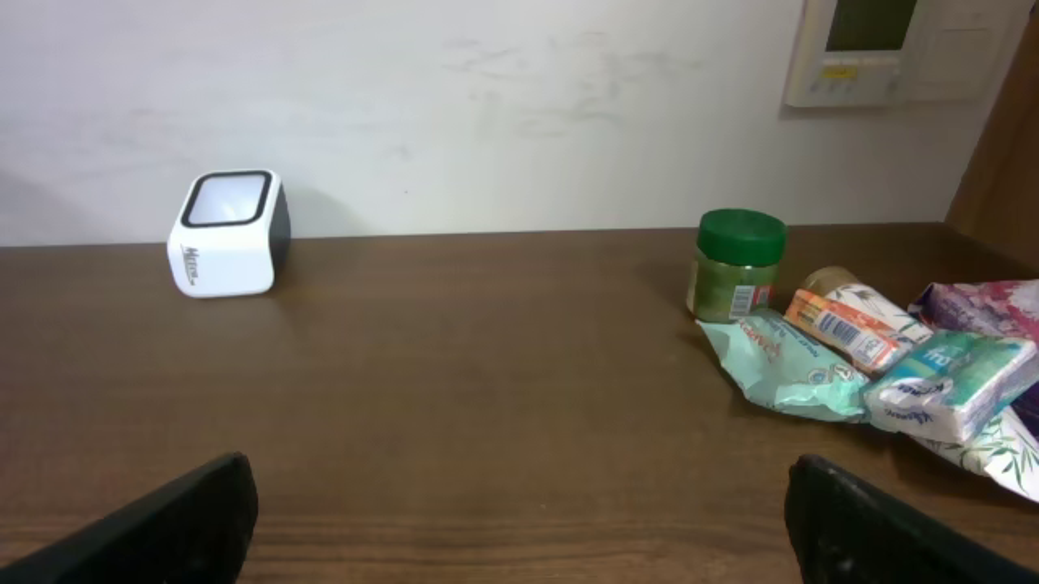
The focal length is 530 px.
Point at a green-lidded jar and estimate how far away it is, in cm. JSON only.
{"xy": [737, 265], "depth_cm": 40.7}
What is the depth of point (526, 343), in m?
0.429
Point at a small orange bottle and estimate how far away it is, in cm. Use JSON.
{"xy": [853, 318], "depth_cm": 35.7}
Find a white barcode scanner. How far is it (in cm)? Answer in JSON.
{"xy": [226, 232], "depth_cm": 48.2}
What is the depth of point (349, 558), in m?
0.265
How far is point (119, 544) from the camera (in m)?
0.065
